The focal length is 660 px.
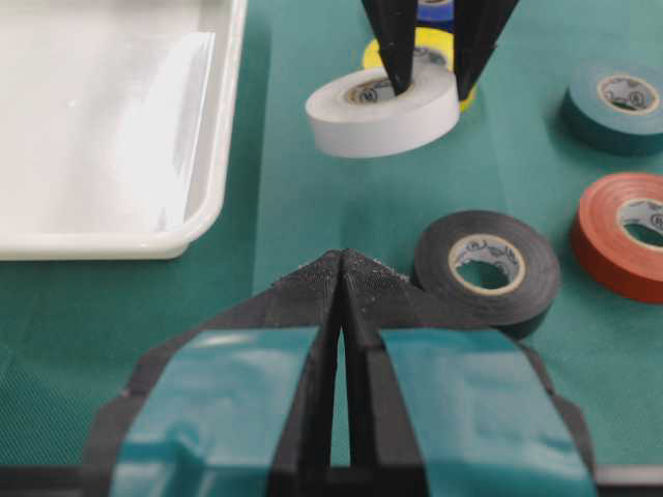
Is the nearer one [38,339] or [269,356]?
[269,356]

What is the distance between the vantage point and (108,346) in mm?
308

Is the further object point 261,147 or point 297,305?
point 261,147

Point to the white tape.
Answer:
(381,109)

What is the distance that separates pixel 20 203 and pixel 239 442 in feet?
1.104

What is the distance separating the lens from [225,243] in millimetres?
347

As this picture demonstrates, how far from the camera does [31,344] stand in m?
0.308

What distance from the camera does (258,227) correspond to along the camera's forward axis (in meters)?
0.354

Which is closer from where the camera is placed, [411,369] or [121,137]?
[411,369]

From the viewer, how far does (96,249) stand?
1.013ft

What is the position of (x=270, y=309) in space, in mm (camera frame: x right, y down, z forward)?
(-8, 10, 102)

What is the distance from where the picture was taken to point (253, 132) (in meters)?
0.403

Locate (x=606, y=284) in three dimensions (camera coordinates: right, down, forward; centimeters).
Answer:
(14.3, 2.0, 32.8)

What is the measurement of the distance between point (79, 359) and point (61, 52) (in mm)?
247

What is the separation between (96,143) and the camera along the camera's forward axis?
1.295ft

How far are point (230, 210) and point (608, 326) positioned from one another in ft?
0.662

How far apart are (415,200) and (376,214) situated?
25mm

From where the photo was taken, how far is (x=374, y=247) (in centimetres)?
34.6
